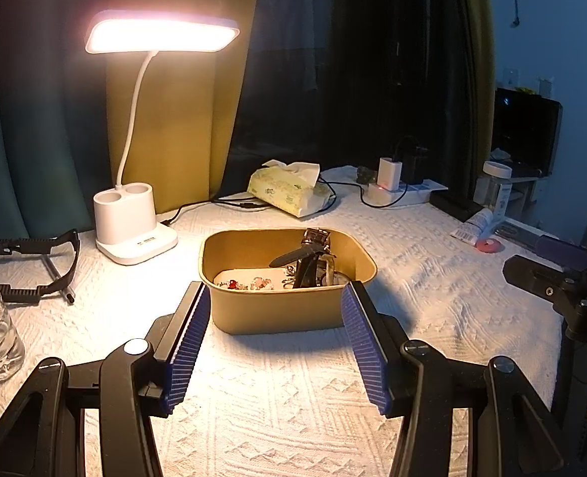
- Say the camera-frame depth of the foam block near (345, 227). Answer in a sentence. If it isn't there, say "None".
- None
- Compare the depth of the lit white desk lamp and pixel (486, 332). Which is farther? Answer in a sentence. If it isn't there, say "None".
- As for the lit white desk lamp and pixel (486, 332), the farther away is the lit white desk lamp.
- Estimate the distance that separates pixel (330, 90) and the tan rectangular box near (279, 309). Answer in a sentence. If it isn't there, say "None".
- The Euclidean distance from pixel (330, 90) to the tan rectangular box near (279, 309) measures 73 centimeters.
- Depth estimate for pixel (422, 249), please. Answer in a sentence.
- The camera is separated from pixel (422, 249) by 44 centimeters.
